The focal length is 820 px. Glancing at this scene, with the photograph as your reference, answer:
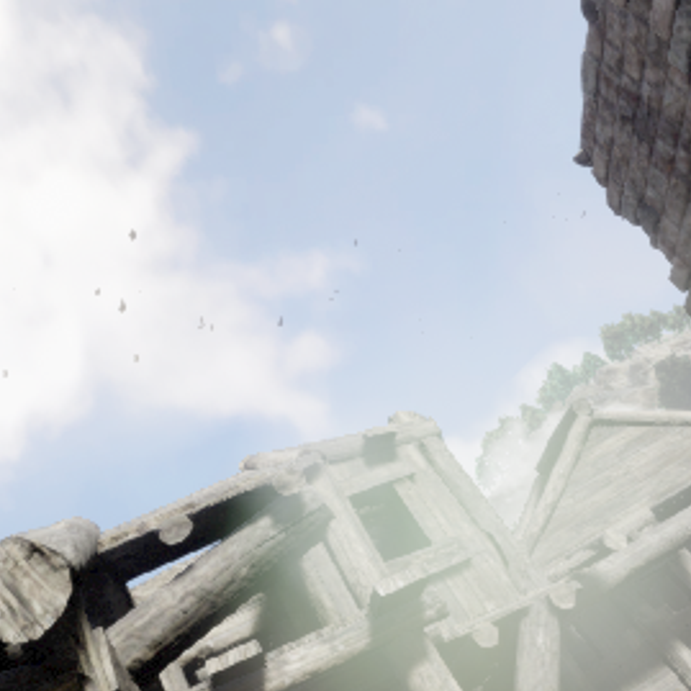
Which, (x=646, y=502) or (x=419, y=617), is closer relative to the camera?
(x=419, y=617)

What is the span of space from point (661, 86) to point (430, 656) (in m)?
8.27

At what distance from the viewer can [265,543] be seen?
7.47m

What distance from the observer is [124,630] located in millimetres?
6867

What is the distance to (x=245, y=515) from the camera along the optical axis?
10.1m

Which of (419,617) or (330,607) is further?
(330,607)

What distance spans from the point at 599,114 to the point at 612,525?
31.3 feet

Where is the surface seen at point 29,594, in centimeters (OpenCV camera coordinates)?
(-170, 135, 410)

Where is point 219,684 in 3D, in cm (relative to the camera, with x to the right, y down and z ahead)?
(-110, 293, 670)

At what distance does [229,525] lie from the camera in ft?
32.8

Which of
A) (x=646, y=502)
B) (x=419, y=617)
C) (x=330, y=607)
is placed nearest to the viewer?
(x=419, y=617)

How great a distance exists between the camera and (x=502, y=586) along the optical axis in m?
9.93

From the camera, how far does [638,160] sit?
1321 centimetres

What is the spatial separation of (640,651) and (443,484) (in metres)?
9.22

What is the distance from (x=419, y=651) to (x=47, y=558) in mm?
3968

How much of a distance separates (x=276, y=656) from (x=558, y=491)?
43.9ft

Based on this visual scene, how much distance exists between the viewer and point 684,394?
64495 mm

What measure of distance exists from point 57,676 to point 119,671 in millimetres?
756

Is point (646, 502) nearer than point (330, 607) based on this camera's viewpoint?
No

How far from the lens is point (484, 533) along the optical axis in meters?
10.3

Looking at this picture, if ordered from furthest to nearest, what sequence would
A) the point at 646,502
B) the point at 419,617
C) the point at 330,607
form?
1. the point at 646,502
2. the point at 330,607
3. the point at 419,617

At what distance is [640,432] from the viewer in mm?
20091

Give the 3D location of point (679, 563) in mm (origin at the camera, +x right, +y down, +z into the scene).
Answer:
(6928, 4781, 18273)
